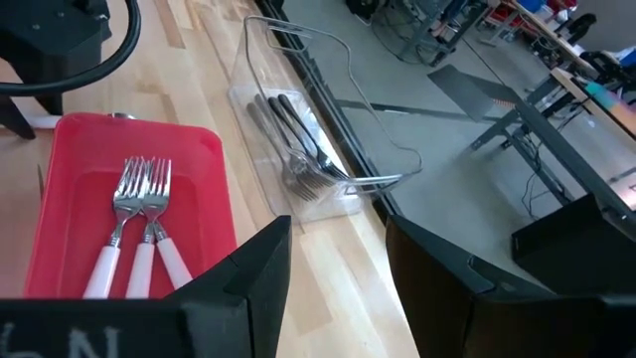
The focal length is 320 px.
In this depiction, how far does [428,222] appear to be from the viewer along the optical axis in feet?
6.316

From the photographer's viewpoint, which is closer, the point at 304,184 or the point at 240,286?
the point at 240,286

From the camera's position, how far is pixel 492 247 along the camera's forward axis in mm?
2062

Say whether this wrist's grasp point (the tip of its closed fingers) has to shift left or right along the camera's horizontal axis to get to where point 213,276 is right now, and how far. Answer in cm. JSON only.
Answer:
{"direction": "left", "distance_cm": 3.2}

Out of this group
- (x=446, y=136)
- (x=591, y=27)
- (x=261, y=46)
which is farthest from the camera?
(x=591, y=27)

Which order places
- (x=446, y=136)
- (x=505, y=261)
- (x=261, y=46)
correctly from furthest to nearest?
(x=446, y=136) → (x=505, y=261) → (x=261, y=46)

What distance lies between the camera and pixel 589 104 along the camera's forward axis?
2.111m

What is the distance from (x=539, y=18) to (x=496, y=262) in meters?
4.269

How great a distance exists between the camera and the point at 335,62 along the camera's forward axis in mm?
531

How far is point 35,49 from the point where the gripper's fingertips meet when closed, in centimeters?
22.4

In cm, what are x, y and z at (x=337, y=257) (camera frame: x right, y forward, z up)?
(2.5, 37.6, -9.5)

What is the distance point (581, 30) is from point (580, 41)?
0.491 ft

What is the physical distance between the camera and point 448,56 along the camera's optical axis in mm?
3962

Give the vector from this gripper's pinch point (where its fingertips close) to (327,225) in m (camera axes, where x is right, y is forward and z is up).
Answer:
(0.003, 0.288, -0.043)

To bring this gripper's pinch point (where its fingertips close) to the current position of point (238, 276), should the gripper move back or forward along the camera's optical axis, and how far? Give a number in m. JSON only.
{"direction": "back", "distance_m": 0.043}

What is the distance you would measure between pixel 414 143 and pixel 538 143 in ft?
4.002

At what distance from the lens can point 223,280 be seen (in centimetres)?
6.5

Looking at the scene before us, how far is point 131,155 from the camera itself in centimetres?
29.9

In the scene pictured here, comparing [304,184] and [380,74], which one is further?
[380,74]

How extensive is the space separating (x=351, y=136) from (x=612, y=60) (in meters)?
2.926

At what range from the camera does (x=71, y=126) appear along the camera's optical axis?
0.252 metres

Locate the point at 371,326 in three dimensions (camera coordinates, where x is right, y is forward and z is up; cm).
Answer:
(5.9, 34.3, -16.1)

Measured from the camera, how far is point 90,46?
21.9 cm

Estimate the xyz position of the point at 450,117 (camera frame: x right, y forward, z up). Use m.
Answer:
(1.225, 2.932, 0.521)

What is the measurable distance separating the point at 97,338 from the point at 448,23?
384.7 cm

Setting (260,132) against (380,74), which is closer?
(260,132)

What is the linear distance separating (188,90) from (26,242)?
0.244 m
